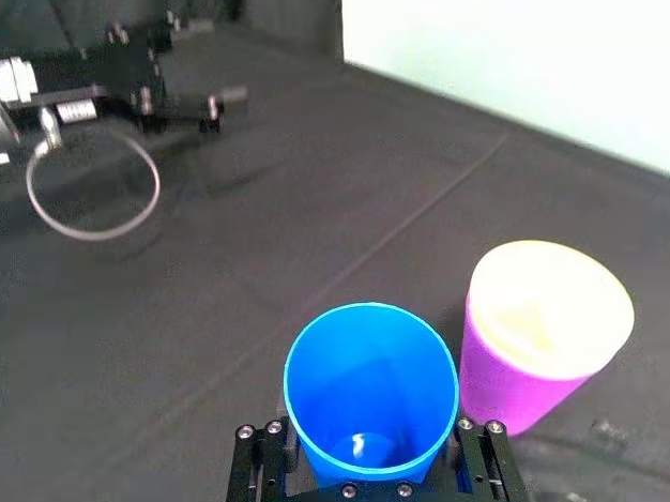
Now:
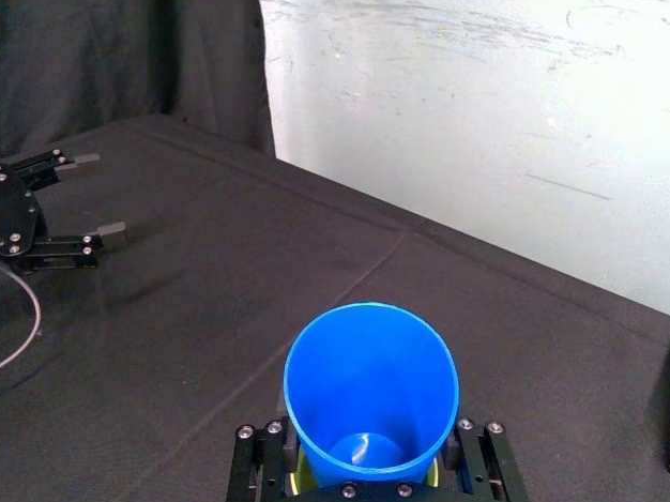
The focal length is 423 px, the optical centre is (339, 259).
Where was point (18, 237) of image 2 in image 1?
[148, 94]
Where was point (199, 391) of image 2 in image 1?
[313, 267]
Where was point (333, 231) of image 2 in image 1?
[429, 130]
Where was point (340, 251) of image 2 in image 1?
[440, 148]
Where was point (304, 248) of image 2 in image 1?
[401, 145]
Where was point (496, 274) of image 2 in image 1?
[611, 175]
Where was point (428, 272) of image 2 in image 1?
[536, 171]
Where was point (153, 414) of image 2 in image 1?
[270, 285]
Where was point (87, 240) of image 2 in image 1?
[212, 103]
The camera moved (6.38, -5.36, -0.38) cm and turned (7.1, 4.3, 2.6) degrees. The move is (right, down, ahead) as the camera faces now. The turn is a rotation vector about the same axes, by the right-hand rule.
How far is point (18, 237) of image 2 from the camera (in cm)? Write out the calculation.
In image 1: (148, 94)
Lens distortion: small
Without the rotation = (148, 94) rotated by (-7.1, -4.3, -2.6) degrees = (111, 156)
Parallax in x = 111 - 18 = 93 px
Pixels from centre = 111 - 339 = -228 px
Depth = (focal length × move right - pixels from centre × move ahead) / parallax = (423 × 6.38 - (-228) × (-0.38)) / 93 = (2698.74 - 86.64) / 93 = 2612.1 / 93 = 28.1 cm
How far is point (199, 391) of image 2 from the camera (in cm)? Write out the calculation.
In image 1: (313, 267)
Lens distortion: small
Without the rotation = (313, 267) rotated by (-7.1, -4.3, -2.6) degrees = (282, 322)
Parallax in x = 282 - 199 = 83 px
Pixels from centre = 282 - 339 = -57 px
Depth = (focal length × move right - pixels from centre × move ahead) / parallax = (423 × 6.38 - (-57) × (-0.38)) / 83 = (2698.74 - 21.66) / 83 = 2677.08 / 83 = 32.3 cm
